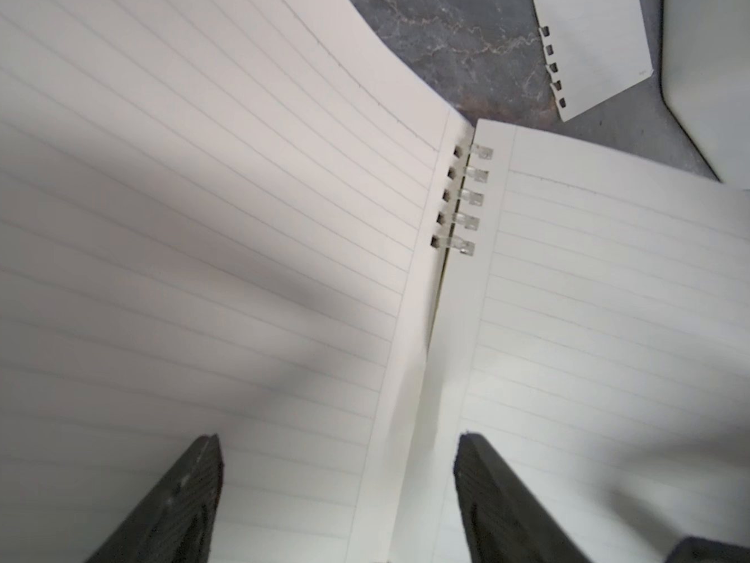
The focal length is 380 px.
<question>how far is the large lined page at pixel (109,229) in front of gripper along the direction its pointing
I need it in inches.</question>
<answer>0.7</answer>
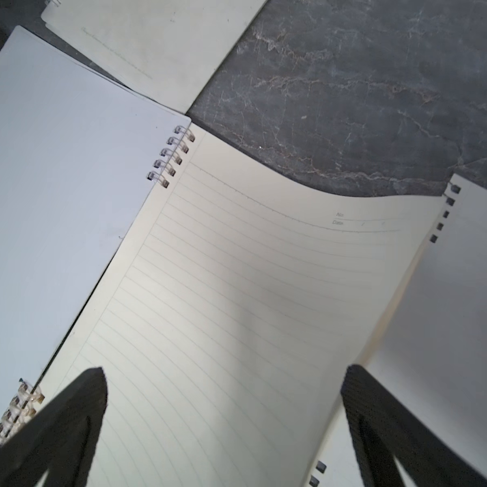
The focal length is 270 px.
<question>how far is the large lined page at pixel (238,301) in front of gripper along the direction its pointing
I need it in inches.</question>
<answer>3.6</answer>
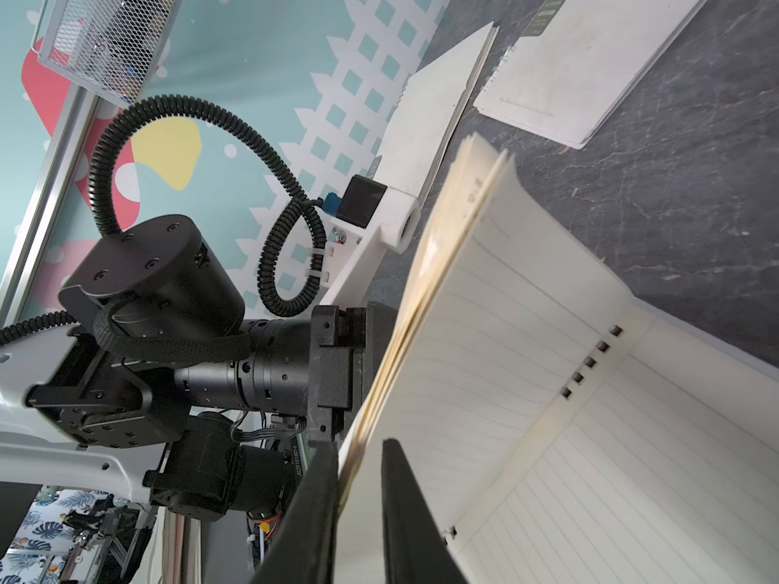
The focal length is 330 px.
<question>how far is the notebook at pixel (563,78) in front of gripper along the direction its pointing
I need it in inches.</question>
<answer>8.7</answer>
